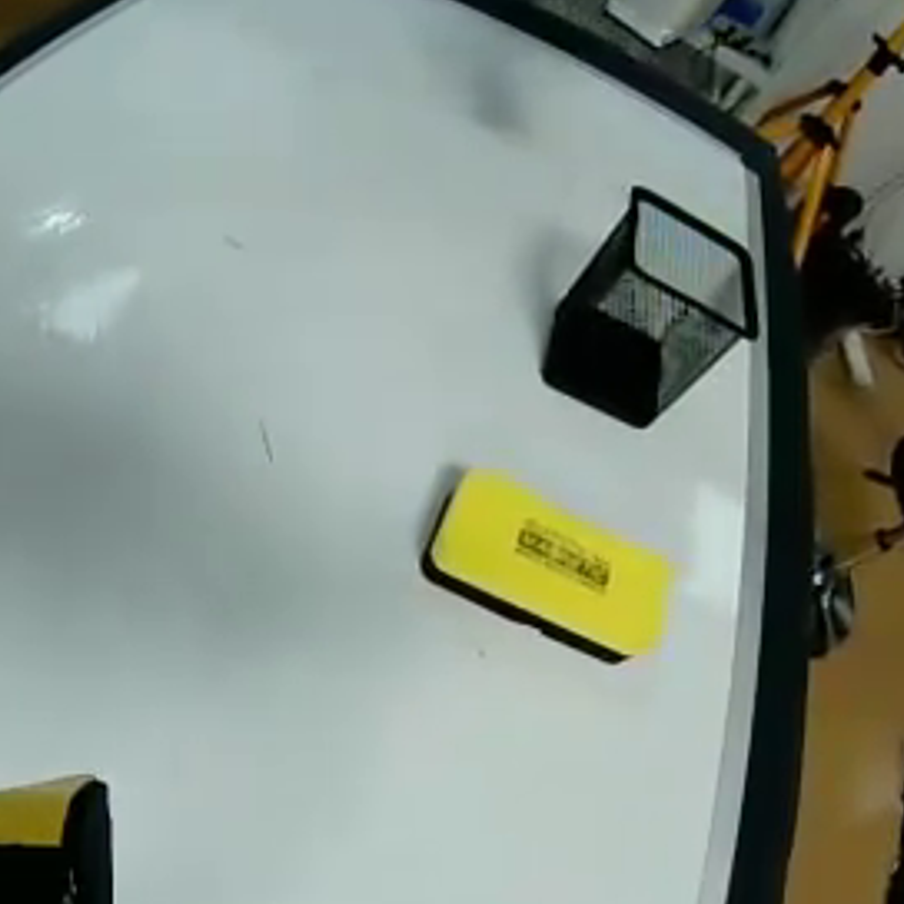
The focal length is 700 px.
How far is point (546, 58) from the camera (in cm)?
58.7
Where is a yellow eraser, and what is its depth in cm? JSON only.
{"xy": [513, 556], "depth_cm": 30.1}
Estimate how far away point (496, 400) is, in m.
0.37
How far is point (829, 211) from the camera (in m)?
1.91
